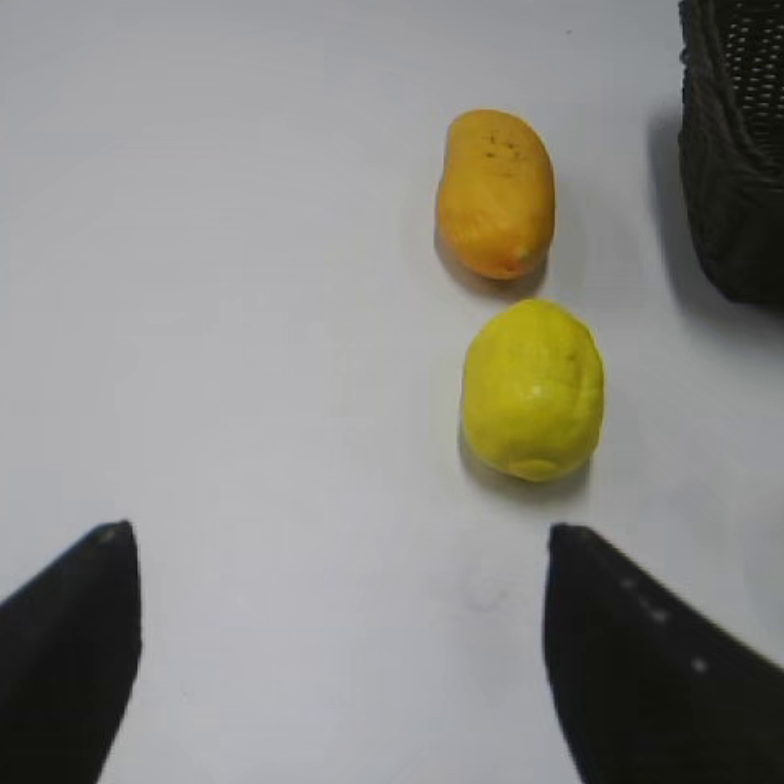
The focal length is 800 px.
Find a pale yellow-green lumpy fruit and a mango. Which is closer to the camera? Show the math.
Pale yellow-green lumpy fruit: pixel (532, 393), depth ≈ 34.8 cm
Mango: pixel (498, 190), depth ≈ 43.4 cm
Compare the depths: 34.8 < 43.4
Closer to the camera: pale yellow-green lumpy fruit
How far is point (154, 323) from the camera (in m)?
0.455
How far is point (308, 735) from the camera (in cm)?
32.1
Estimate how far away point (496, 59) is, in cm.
59.9
